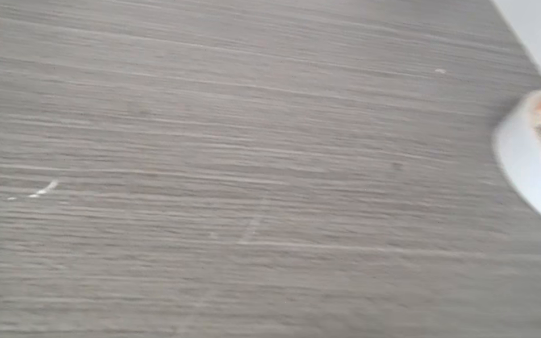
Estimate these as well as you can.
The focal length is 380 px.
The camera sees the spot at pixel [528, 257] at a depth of 20.6 cm.
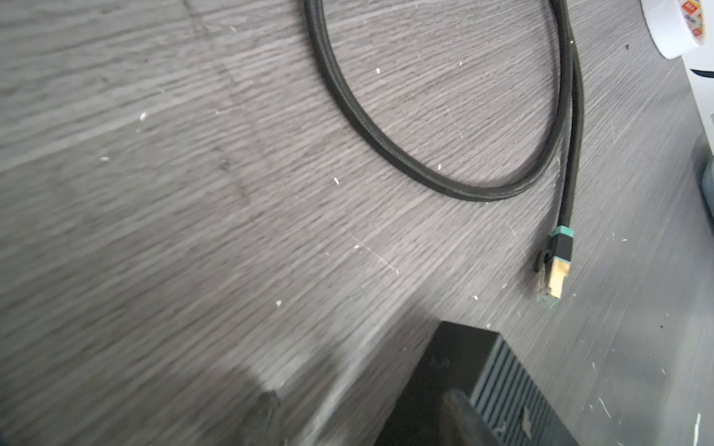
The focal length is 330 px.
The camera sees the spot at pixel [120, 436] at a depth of 8.0 cm.
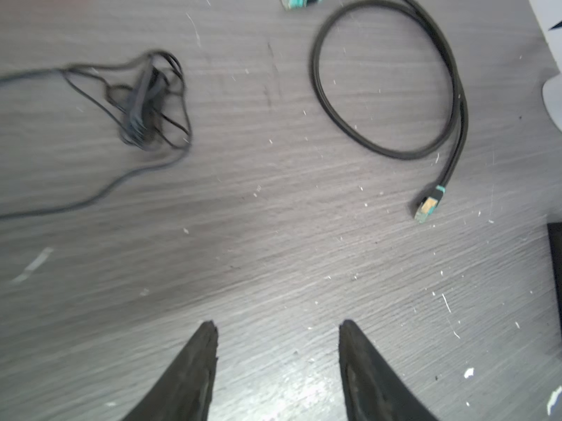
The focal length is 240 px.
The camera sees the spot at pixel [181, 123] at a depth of 17.5 cm.
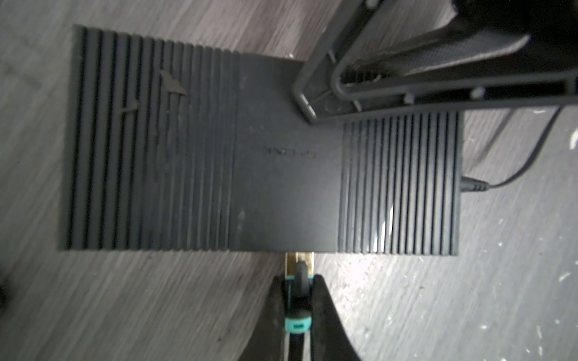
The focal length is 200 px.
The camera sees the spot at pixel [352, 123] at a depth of 7.9 cm.
